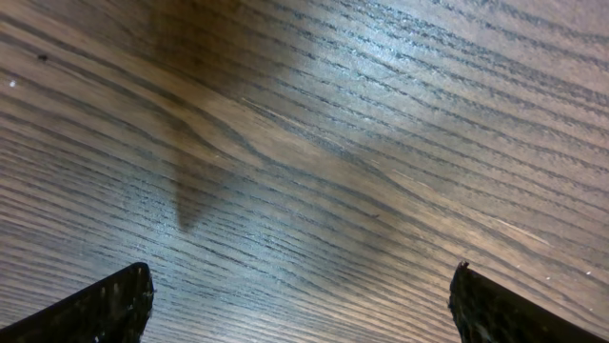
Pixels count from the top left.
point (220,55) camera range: 4 inches
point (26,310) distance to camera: 5 inches
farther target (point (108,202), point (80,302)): point (108,202)
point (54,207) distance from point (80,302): 2 inches
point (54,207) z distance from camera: 4 inches
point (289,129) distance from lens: 4 inches
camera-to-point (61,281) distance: 5 inches
